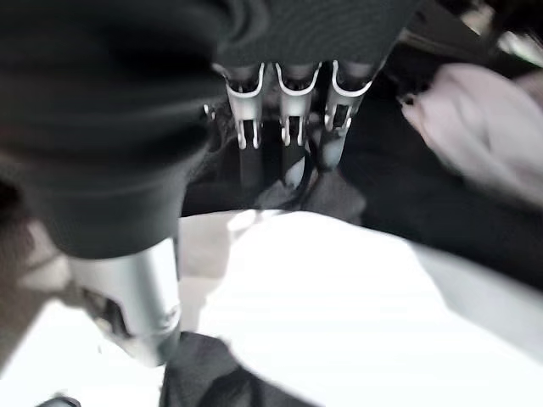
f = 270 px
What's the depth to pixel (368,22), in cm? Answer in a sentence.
From the lens, pixel (368,22) is about 6.0 cm away.
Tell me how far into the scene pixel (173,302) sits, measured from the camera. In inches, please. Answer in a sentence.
Measured from the camera, pixel (173,302) is 3.4 in away.
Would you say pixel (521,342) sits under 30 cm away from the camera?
Yep
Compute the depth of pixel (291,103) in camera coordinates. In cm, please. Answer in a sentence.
The range from the camera to pixel (291,103) is 12.2 cm.
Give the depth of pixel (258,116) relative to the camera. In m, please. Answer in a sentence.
The camera is separated from pixel (258,116) by 0.126 m.
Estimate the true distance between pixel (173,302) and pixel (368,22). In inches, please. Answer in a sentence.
Measured point to point, pixel (173,302) and pixel (368,22) are 3.7 in apart.
